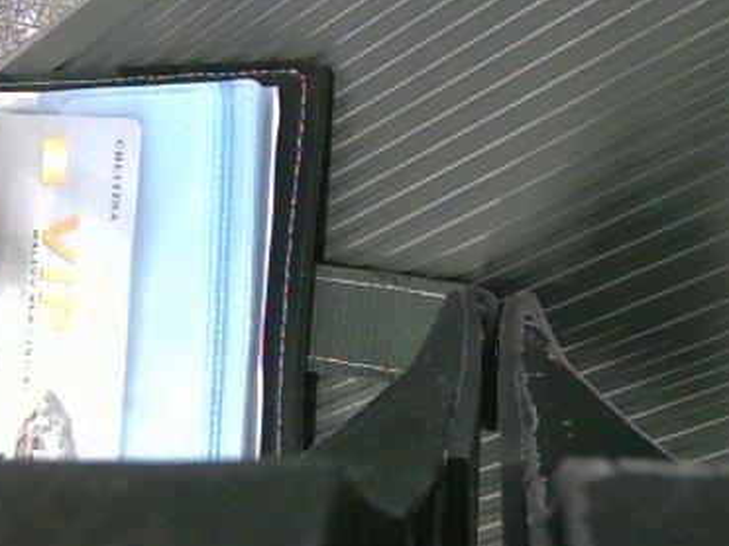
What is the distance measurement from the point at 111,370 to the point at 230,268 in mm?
41

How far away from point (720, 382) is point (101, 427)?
13.1 centimetres

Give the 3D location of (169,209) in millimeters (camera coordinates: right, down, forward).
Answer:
(-40, -14, 185)

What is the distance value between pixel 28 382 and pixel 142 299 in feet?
0.126

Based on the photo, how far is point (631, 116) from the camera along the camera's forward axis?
0.141 meters

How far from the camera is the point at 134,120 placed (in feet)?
0.616

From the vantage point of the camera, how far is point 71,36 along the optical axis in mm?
218

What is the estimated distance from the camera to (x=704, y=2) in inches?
5.20

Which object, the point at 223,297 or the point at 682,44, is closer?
the point at 682,44

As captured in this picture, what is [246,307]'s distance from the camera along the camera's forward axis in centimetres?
17.4

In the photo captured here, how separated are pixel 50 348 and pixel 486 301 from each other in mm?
109

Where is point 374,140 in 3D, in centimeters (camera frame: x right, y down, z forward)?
(0.2, -2.7, 17.0)

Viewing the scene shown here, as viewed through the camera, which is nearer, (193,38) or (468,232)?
(468,232)

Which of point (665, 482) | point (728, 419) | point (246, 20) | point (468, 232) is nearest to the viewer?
point (665, 482)

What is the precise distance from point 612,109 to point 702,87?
16 millimetres

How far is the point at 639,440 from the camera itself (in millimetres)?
80

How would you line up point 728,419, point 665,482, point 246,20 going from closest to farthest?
point 665,482 → point 728,419 → point 246,20

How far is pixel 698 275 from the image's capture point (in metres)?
0.136

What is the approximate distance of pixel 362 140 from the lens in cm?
17.2

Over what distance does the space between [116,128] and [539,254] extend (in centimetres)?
9.6

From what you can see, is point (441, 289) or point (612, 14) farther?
point (441, 289)

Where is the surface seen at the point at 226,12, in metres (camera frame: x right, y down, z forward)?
(-0.030, -0.057, 0.190)

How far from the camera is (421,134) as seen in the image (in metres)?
0.164
